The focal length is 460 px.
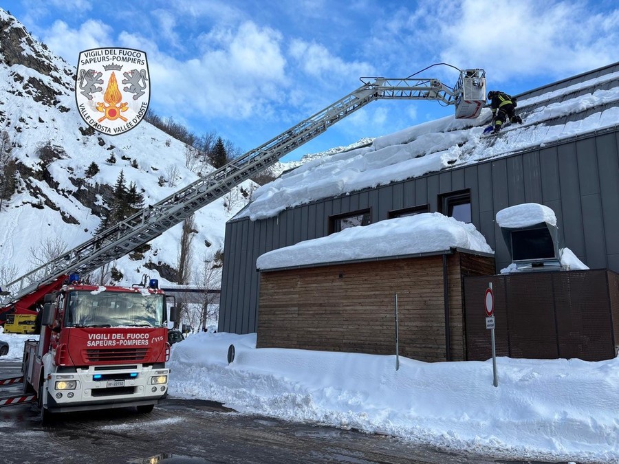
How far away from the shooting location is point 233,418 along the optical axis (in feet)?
31.6

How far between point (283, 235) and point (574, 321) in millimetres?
11934

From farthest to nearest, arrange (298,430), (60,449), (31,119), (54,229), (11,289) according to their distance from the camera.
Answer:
(31,119) > (54,229) > (11,289) > (298,430) > (60,449)

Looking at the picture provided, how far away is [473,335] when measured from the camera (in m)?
10.9

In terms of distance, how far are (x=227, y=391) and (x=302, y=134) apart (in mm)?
11333

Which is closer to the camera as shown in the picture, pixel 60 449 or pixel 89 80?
pixel 60 449

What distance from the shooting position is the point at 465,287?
11156 mm

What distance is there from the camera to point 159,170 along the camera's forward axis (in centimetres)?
7562

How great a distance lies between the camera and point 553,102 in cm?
1473

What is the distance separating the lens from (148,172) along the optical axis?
73.1m

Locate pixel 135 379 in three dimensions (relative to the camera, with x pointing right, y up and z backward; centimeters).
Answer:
(-347, -293, -915)

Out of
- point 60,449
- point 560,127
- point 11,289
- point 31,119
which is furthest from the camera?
point 31,119

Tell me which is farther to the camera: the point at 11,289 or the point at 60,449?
the point at 11,289

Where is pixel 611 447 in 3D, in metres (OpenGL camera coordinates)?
(4.49, -3.22, -6.84)

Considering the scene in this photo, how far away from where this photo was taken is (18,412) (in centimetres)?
1019

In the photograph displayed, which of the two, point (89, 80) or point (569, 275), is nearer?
point (569, 275)

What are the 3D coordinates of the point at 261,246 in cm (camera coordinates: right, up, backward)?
(-213, -63, -2019)

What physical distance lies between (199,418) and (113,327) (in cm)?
255

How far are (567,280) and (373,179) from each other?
322 inches

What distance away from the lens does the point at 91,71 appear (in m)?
13.9

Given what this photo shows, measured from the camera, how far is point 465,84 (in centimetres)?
1694

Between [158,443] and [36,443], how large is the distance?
1.98 m

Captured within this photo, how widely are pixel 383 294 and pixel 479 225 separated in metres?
3.76
